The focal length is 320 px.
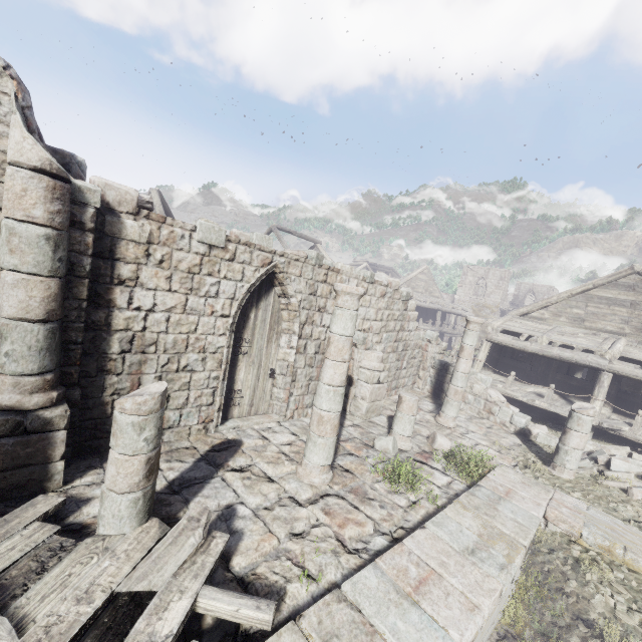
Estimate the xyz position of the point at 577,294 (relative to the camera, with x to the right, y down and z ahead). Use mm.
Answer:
(12014, -1246, 15047)

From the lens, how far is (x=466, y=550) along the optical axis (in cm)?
495

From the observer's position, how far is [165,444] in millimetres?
6727

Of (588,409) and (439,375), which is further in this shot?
(439,375)

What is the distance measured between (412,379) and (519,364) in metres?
6.11

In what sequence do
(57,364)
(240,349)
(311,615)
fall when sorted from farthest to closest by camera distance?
(240,349) > (57,364) > (311,615)

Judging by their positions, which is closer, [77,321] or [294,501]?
[77,321]

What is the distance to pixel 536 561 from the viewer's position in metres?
5.89

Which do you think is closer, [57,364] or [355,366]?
[57,364]

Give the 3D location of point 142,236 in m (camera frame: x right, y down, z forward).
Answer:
(-3.14, -1.50, 5.66)

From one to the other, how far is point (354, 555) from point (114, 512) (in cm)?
336

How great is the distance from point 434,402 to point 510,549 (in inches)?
342

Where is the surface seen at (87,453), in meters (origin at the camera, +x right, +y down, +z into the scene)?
(-4.29, 2.45, 5.91)

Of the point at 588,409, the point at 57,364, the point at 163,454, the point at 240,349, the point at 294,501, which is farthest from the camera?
the point at 588,409

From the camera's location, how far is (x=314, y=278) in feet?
29.1

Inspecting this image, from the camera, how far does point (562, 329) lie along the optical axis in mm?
15094

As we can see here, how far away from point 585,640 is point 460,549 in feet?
6.27

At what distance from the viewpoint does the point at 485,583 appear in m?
4.42

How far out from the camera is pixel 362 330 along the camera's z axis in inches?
429

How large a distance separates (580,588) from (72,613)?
24.0 ft

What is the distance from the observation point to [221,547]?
3.95 m

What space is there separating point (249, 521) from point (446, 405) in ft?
27.9

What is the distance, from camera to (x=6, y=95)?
4.00 m
